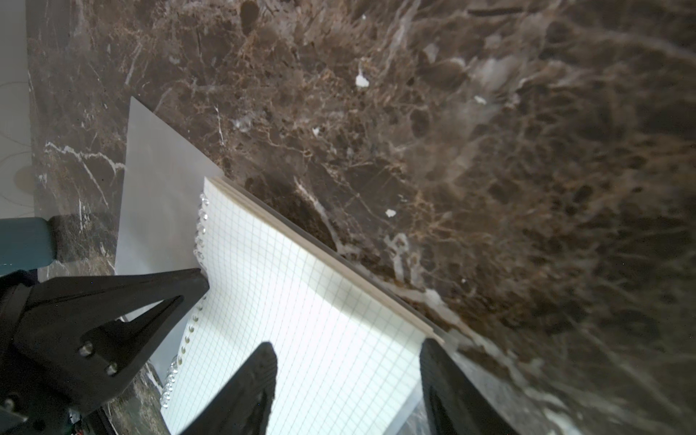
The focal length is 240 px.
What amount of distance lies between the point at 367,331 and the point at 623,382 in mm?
86

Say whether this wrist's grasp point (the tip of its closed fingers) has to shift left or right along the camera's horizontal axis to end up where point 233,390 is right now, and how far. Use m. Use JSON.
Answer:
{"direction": "left", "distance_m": 0.032}

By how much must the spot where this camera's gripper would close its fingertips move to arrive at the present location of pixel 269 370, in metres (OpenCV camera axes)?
(-0.028, 0.001, -0.008)

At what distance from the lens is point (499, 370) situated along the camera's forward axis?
0.307 ft

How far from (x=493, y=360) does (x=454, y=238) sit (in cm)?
4.6

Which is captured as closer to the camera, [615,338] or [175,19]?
[615,338]

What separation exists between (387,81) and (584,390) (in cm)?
12.7

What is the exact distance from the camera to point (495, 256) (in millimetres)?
91

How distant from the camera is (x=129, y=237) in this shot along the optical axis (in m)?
0.24

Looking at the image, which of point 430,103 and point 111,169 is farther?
point 111,169

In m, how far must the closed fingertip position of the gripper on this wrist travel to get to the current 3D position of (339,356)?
0.03

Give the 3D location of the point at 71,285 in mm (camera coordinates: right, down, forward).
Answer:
(-159, 38, 141)

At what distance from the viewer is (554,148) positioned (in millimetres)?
80

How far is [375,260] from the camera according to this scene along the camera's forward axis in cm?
11.5

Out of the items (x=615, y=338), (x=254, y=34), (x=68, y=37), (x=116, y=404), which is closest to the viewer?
(x=615, y=338)

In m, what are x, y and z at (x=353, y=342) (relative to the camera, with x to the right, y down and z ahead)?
(0.004, 0.057, 0.118)

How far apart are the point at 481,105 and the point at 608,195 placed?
0.153ft

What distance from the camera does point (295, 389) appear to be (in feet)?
0.47

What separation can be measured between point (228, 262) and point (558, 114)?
0.576ft

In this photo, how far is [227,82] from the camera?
153 mm

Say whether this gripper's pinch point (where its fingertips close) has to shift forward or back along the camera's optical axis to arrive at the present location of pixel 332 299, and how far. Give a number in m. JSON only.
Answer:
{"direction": "forward", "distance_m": 0.025}

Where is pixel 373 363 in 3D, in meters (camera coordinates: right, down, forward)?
(0.013, 0.064, 0.114)

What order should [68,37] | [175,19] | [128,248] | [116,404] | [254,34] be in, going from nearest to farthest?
[254,34]
[175,19]
[128,248]
[68,37]
[116,404]

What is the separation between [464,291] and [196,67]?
0.677 ft

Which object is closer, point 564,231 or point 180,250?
point 564,231

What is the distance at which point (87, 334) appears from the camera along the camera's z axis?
136 millimetres

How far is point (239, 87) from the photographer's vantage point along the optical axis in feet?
0.49
